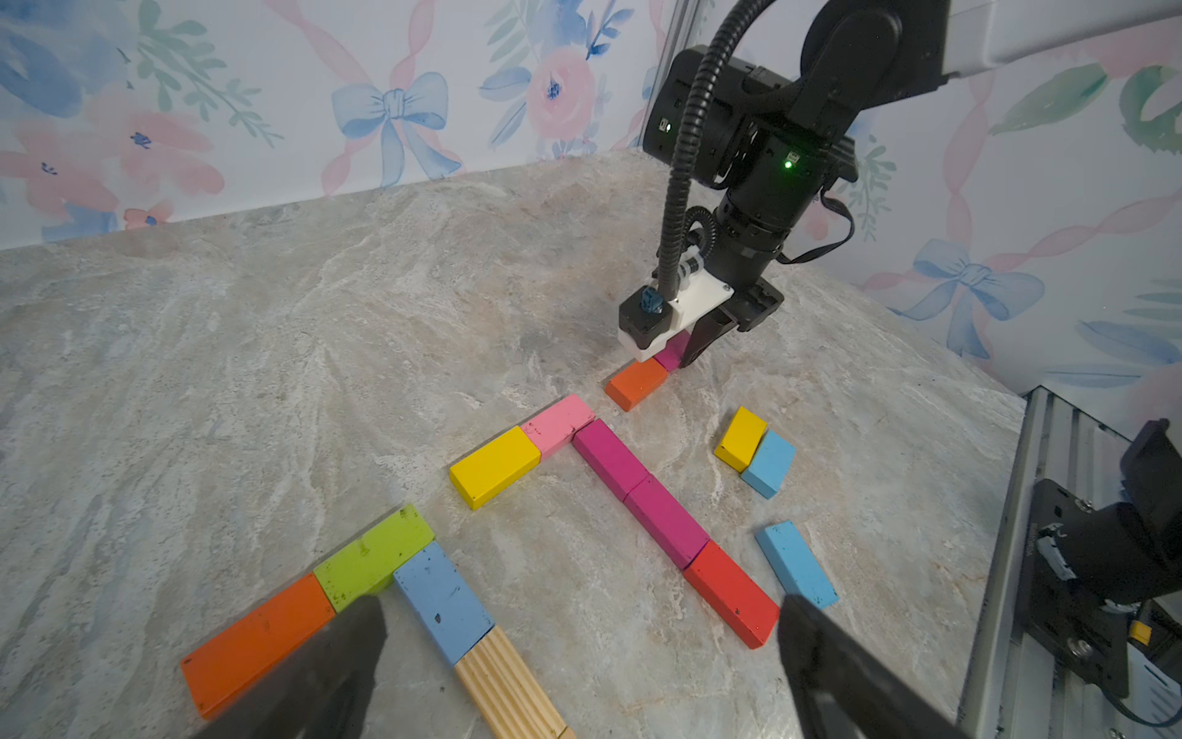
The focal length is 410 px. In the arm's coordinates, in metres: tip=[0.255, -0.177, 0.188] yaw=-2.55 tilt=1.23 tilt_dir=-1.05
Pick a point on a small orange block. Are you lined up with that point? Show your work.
Small orange block: pixel (642, 375)
Spot straight below the gripper: (519, 710)
Gap right in the image: about 0.089 m
Gap up in the image: about 0.239 m
Image right, in the arm's axes = (cos(yaw), sin(yaw)) = (cos(-2.55), sin(-2.55)) = (-0.830, -0.558)
Image up, in the arm's axes = (-sin(yaw), cos(yaw)) = (0.558, -0.830)
Move = gap right * image right + gap up * image up = 0.089 * (-0.830, -0.558) + 0.239 * (0.558, -0.830) = (0.059, -0.248) m
New position = tip + move = (0.255, -0.177) + (0.059, -0.248) = (0.314, -0.425) m
Distance to move = sqrt(0.059^2 + (-0.248)^2) = 0.255 m
Lined up (within 0.02 m)? 0.255 >= 0.02, so no
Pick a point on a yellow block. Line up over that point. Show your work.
Yellow block: pixel (506, 457)
Spot straight below the gripper: (519, 710)
Gap right in the image: about -0.025 m
Gap up in the image: about 0.138 m
Image right, in the arm's axes = (cos(yaw), sin(yaw)) = (cos(-2.55), sin(-2.55)) = (-0.830, -0.558)
Image up, in the arm's axes = (-sin(yaw), cos(yaw)) = (0.558, -0.830)
Move = gap right * image right + gap up * image up = -0.025 * (-0.830, -0.558) + 0.138 * (0.558, -0.830) = (0.098, -0.101) m
New position = tip + move = (0.255, -0.177) + (0.098, -0.101) = (0.353, -0.278) m
Distance to move = sqrt(0.098^2 + (-0.101)^2) = 0.141 m
Lined up before the move (within 0.02 m)? 0.141 >= 0.02, so no
